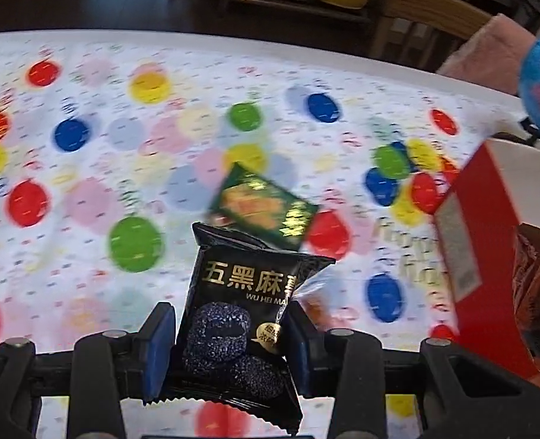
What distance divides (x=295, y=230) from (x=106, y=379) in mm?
301

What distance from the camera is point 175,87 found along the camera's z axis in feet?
1.528

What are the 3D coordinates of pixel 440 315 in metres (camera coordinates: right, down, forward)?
(0.153, 0.086, 0.372)

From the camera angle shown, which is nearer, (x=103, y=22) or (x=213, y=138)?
(x=213, y=138)

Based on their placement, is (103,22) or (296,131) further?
(103,22)

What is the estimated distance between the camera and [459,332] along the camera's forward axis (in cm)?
36.7

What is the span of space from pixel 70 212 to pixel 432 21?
0.818m

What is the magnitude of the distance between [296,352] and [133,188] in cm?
29.6

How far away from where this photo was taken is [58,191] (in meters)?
0.355

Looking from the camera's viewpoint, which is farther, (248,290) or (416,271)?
(416,271)

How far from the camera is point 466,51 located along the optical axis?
0.871m

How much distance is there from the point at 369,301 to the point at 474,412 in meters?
0.304

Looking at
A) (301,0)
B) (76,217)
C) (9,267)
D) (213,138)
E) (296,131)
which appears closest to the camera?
(9,267)

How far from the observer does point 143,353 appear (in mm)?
101

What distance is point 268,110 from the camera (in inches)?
18.79

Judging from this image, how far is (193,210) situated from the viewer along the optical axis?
14.84 inches

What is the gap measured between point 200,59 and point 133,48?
84 millimetres

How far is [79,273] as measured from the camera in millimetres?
316

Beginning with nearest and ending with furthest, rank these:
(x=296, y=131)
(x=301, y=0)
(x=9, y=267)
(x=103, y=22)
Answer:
(x=9, y=267)
(x=296, y=131)
(x=103, y=22)
(x=301, y=0)

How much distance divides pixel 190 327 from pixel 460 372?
0.276 ft

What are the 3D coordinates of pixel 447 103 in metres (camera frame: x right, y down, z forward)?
(0.254, -0.162, 0.583)

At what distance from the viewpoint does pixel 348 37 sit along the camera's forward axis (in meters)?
2.047

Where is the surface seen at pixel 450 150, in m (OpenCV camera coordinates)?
(0.225, -0.084, 0.518)
